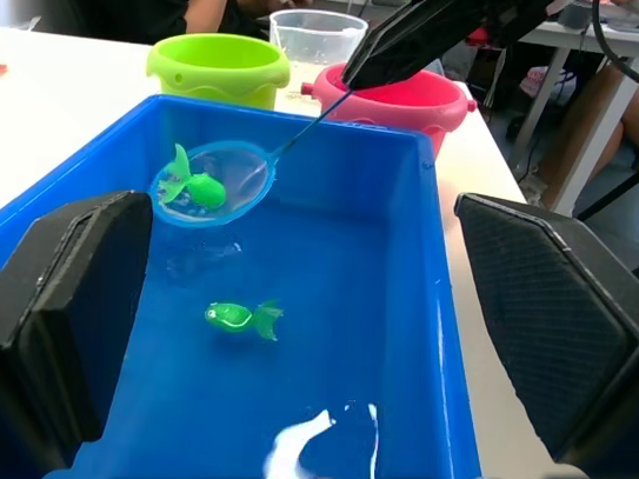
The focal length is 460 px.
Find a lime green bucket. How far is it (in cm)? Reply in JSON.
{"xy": [247, 79], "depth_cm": 33.9}
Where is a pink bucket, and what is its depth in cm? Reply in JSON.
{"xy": [383, 107], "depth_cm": 27.7}
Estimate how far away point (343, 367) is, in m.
0.222
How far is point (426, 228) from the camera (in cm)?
21.1
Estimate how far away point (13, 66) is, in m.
0.614
